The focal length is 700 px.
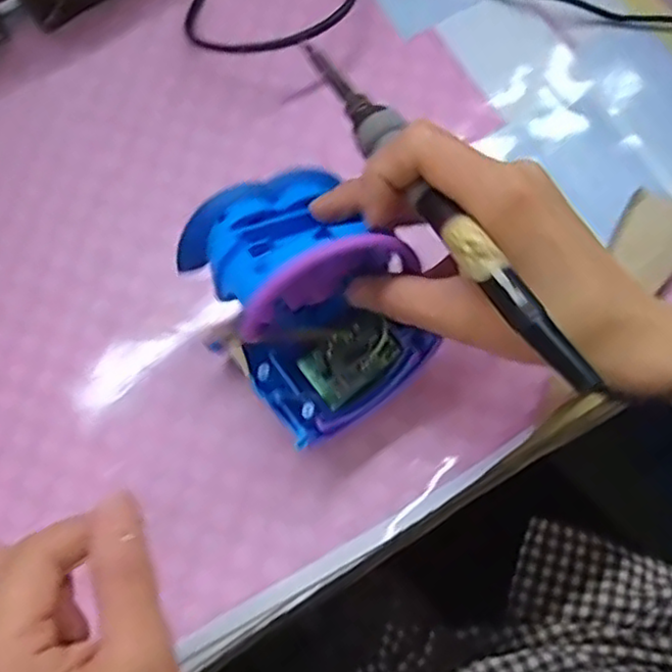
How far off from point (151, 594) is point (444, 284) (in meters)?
0.156

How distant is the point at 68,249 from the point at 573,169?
0.949 feet

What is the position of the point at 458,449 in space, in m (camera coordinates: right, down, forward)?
(0.060, 0.056, 0.349)

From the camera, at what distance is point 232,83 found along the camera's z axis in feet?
1.363

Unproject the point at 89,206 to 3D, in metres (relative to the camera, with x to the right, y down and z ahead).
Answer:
(-0.143, -0.075, 0.401)

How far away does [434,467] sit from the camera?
1.140 feet

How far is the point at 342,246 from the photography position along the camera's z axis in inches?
10.88

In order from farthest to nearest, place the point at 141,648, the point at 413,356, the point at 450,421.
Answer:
1. the point at 450,421
2. the point at 413,356
3. the point at 141,648

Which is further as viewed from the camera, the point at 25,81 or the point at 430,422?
the point at 25,81

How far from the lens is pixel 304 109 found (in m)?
0.406

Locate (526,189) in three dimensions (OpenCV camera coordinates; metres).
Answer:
(0.070, -0.054, 0.257)

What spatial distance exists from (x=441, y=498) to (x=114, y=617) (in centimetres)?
16.9

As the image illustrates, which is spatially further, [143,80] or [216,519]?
[143,80]

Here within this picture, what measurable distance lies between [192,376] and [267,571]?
0.347 ft

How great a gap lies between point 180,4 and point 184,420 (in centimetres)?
26.1

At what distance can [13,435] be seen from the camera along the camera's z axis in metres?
0.361

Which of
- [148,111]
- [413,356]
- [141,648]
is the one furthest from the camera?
[148,111]

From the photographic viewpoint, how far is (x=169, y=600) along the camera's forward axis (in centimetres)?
33.0

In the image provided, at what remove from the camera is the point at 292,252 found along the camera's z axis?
27.7cm

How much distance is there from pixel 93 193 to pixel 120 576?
0.245m

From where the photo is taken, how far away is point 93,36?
43.3 cm

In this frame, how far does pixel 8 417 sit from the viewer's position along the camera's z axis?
0.365 metres

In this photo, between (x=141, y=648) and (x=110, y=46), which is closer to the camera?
(x=141, y=648)
